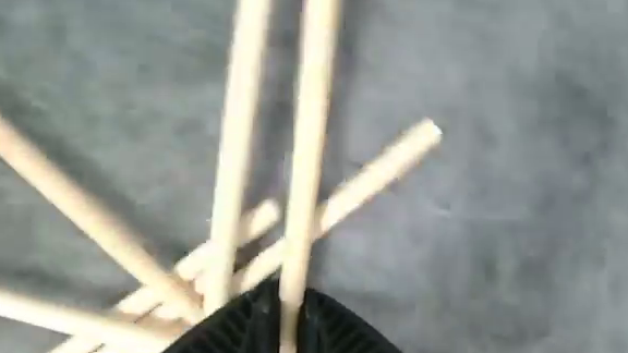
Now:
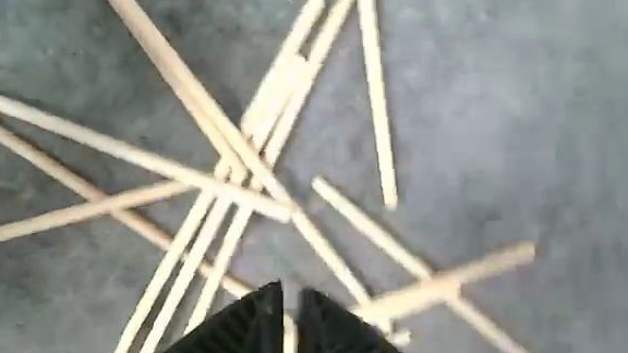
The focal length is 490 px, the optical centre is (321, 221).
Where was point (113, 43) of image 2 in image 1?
out of view
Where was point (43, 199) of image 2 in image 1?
out of view
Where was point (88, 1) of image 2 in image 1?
out of view
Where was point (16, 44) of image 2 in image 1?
out of view
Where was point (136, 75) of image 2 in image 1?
out of view
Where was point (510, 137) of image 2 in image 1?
out of view
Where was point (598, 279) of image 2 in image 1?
out of view
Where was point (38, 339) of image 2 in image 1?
out of view
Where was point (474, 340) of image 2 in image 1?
out of view
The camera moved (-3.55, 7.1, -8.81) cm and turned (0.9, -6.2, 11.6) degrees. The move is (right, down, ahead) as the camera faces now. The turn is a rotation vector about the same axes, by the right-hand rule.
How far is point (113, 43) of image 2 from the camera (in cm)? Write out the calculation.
Match in image 1: out of view, so can't triangulate
Depth ~ 19.1 cm
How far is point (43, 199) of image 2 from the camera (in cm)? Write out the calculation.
Match in image 1: out of view, so can't triangulate
Depth ~ 21.3 cm
